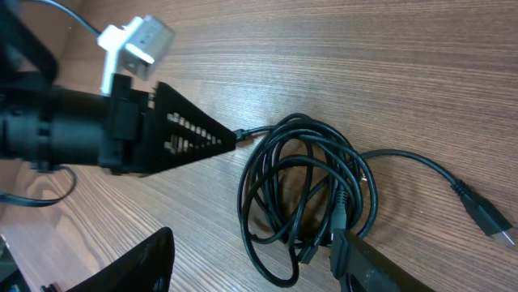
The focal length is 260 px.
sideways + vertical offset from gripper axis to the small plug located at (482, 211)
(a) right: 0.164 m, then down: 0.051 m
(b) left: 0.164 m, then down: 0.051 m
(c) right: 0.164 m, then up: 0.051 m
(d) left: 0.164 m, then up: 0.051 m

(a) right: 0.164 m, then down: 0.051 m

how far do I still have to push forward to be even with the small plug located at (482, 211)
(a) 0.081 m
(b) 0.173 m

(a) 0.081 m

